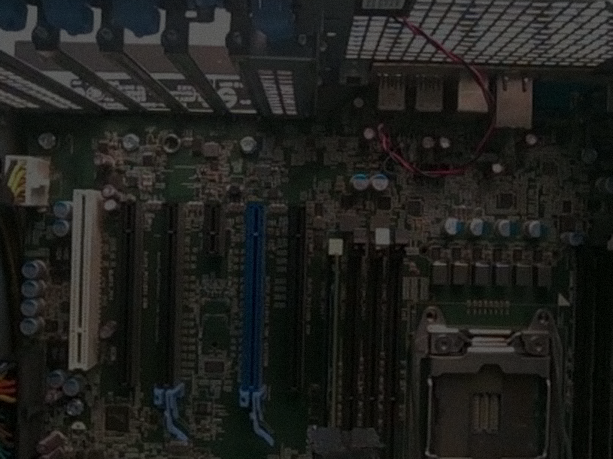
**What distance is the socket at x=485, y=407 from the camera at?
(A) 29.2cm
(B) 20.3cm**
(A)

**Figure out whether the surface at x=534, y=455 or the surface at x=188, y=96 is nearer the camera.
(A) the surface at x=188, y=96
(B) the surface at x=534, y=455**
(A)

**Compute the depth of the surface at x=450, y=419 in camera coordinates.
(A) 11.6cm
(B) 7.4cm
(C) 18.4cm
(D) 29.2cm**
(D)

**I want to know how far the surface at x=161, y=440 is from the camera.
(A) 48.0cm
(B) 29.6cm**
(B)

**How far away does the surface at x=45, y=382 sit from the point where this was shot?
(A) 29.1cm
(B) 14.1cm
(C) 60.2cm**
(A)

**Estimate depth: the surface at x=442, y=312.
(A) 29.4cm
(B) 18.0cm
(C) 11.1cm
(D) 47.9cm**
(A)

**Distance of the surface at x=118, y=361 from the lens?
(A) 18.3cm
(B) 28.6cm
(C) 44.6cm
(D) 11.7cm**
(B)

